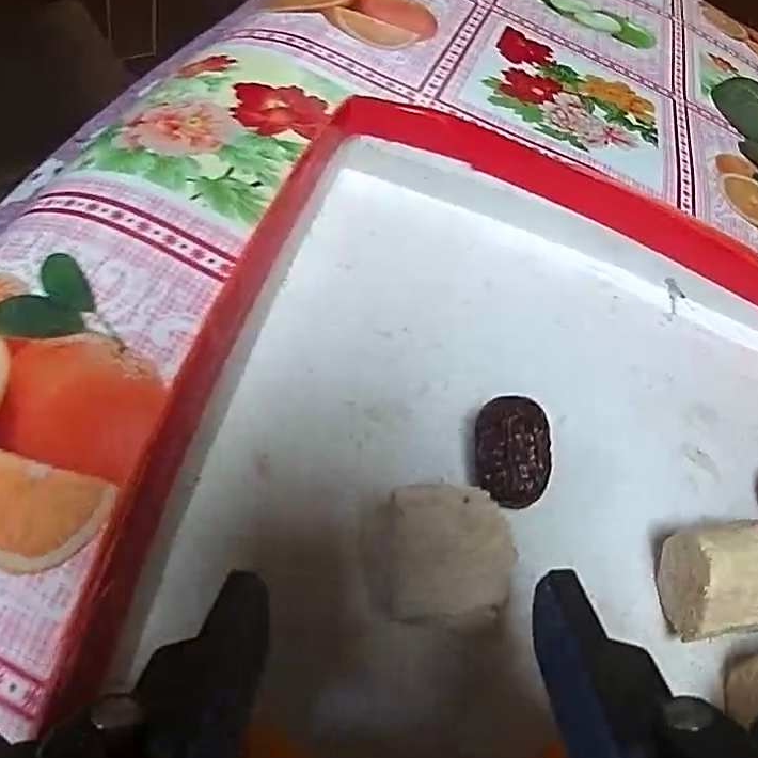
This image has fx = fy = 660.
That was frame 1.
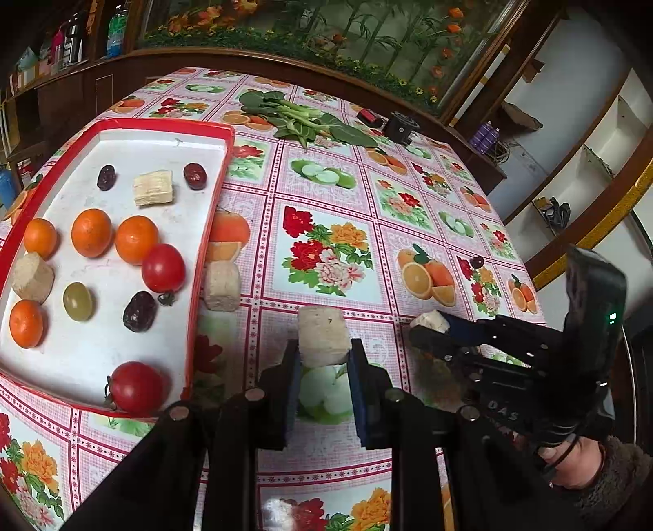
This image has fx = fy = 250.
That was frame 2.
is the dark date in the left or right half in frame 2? left
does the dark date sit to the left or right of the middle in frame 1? right
